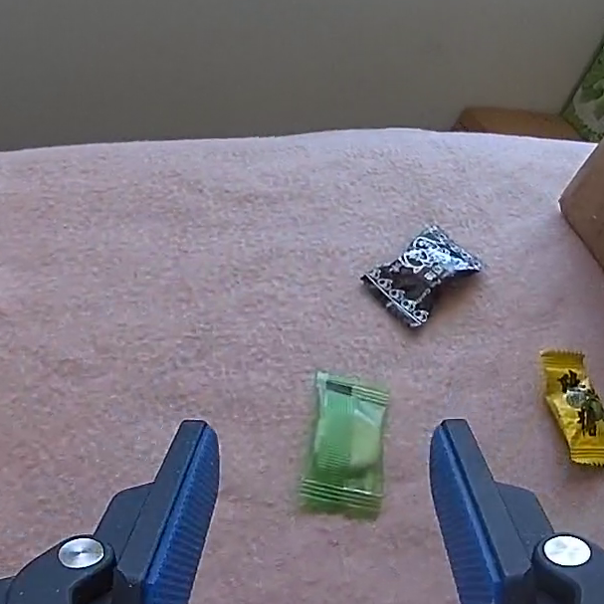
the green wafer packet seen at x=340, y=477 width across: 2.2 centimetres
